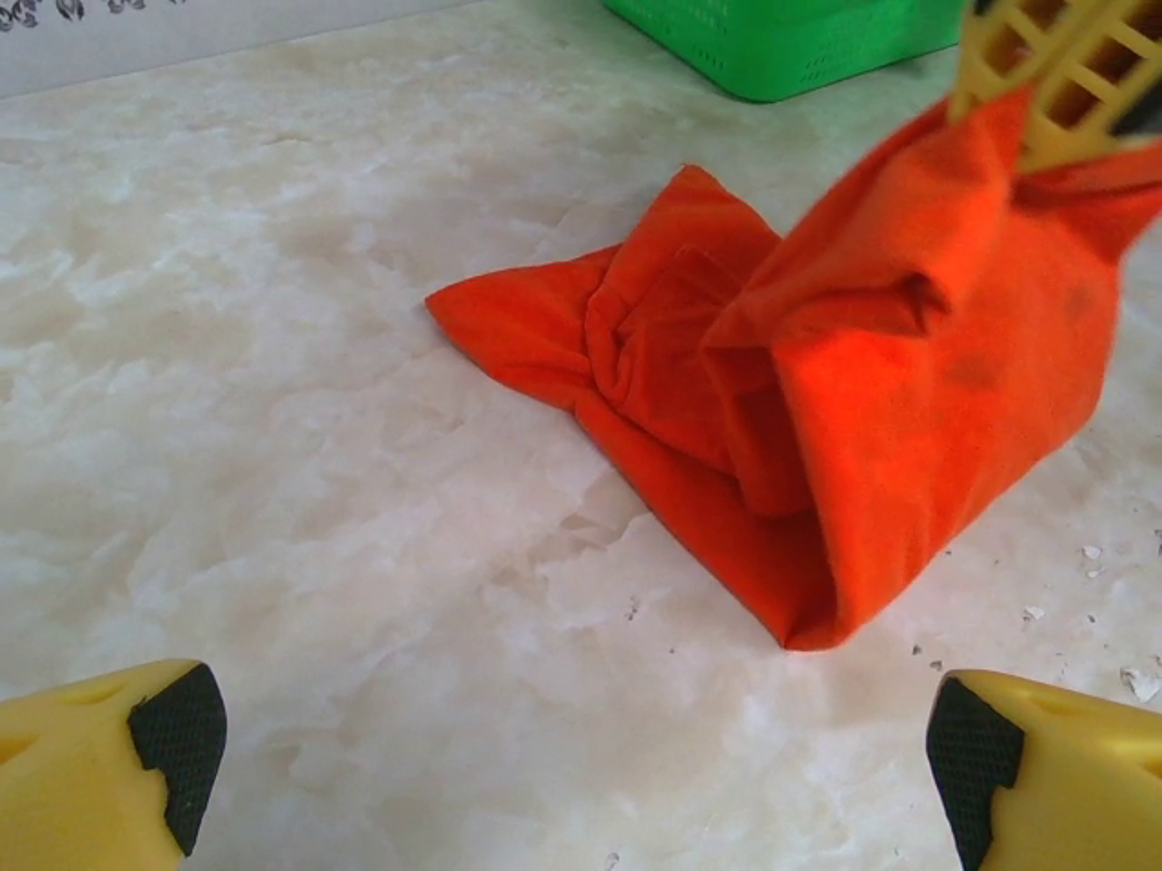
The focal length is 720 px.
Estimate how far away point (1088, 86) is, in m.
0.162
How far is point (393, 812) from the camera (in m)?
0.222
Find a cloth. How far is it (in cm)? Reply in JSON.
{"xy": [817, 400], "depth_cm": 19.9}
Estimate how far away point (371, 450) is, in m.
0.301
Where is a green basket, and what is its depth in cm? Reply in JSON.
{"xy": [765, 49], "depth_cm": 46.4}
